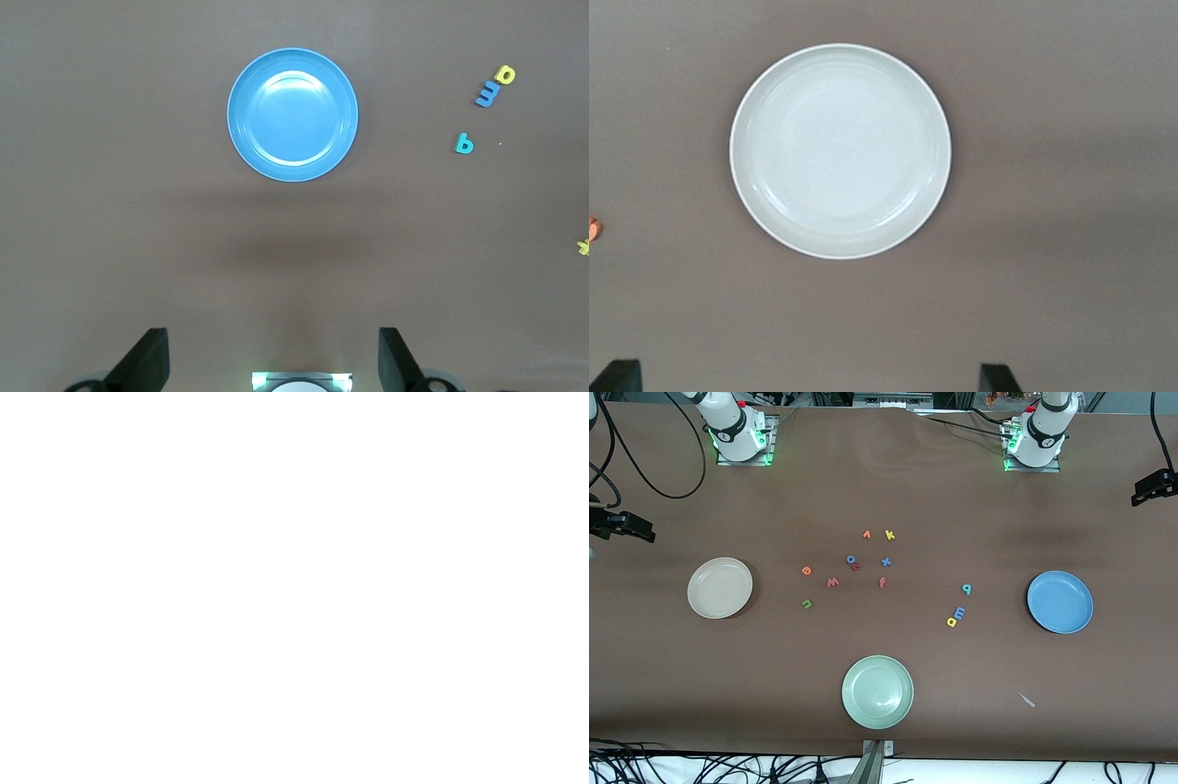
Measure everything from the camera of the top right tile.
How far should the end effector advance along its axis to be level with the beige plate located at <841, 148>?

Around 37.8 centimeters to go.

